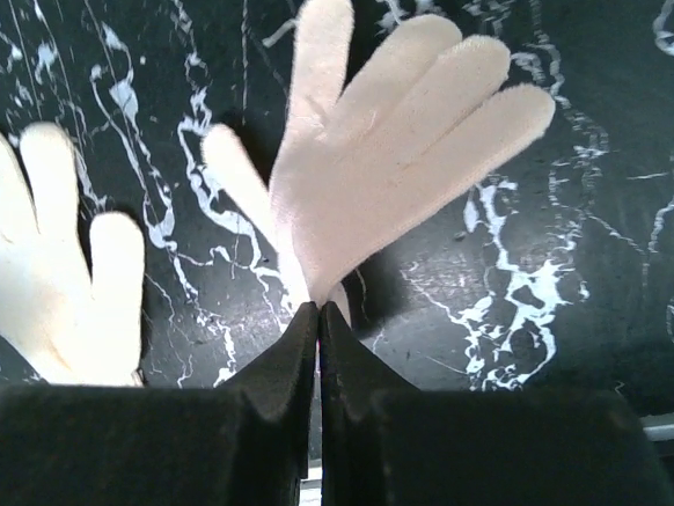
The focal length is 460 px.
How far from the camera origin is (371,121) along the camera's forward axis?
19.5 cm

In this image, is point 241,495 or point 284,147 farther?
point 284,147

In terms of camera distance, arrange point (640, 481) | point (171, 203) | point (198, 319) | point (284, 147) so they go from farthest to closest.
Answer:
1. point (198, 319)
2. point (171, 203)
3. point (284, 147)
4. point (640, 481)

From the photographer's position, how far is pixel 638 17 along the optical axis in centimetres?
19.1

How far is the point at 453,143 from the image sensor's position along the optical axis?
0.597 ft

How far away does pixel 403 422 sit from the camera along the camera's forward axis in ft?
0.104

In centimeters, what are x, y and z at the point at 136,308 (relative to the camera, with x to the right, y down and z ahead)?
(-12.6, 3.5, 28.1)

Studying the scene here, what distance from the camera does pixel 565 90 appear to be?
20.5cm

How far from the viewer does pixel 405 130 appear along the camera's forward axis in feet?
0.618

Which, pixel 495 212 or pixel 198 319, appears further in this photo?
pixel 198 319

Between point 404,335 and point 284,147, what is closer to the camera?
point 284,147

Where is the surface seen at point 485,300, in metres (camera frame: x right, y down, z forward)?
(0.081, 0.026, 0.247)

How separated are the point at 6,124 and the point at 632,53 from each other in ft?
1.065

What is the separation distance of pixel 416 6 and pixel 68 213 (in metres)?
0.222

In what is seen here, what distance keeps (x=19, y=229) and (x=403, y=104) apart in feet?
0.796

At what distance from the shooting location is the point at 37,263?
280 millimetres

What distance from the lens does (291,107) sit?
21.1 cm

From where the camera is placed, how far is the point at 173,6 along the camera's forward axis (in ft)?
0.719

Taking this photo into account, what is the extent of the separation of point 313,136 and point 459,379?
0.536ft

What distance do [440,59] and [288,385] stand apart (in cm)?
15.7

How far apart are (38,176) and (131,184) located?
0.057 m

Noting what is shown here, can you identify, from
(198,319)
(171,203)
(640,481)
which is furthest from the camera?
(198,319)

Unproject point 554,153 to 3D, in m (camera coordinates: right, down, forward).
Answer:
(0.103, -0.047, 0.215)
